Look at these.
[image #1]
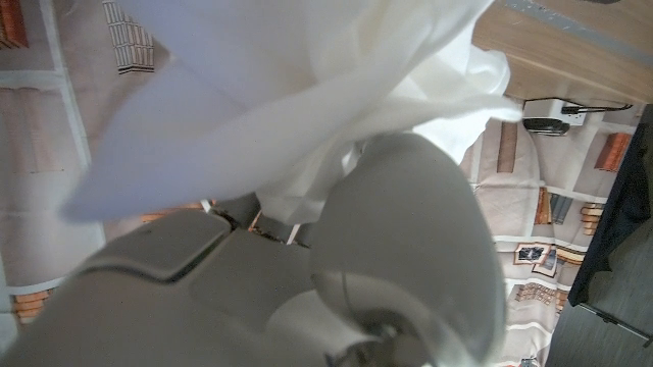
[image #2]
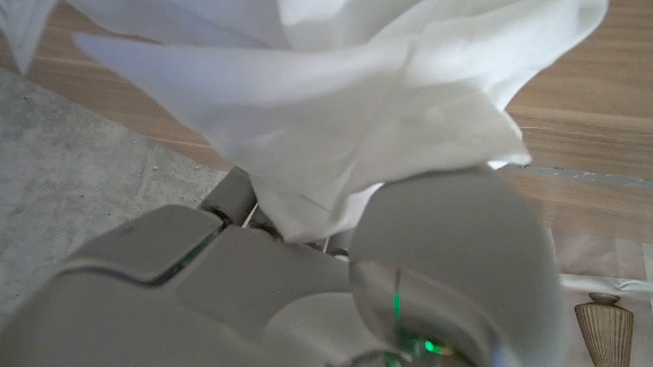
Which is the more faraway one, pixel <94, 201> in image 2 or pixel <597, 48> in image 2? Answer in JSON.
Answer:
{"estimate": "pixel <94, 201> in image 2"}
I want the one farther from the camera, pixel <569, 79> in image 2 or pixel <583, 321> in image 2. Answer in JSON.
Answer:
{"estimate": "pixel <583, 321> in image 2"}
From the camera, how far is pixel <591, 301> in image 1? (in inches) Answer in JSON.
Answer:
{"estimate_in": 58.2}
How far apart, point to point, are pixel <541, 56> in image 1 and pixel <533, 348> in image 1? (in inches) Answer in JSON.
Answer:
{"estimate_in": 36.3}
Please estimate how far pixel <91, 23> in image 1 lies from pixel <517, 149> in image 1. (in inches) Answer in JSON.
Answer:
{"estimate_in": 37.7}
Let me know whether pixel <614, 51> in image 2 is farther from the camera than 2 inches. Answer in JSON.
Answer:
{"estimate": true}
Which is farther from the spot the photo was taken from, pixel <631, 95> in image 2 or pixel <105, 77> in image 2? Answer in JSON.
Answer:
{"estimate": "pixel <105, 77> in image 2"}
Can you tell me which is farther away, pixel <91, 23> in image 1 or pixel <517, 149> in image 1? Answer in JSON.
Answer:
{"estimate": "pixel <517, 149> in image 1"}
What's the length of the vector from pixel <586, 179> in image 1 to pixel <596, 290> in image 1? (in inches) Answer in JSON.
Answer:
{"estimate_in": 52.3}
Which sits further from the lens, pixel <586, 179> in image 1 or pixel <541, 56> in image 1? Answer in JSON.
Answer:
{"estimate": "pixel <586, 179> in image 1"}
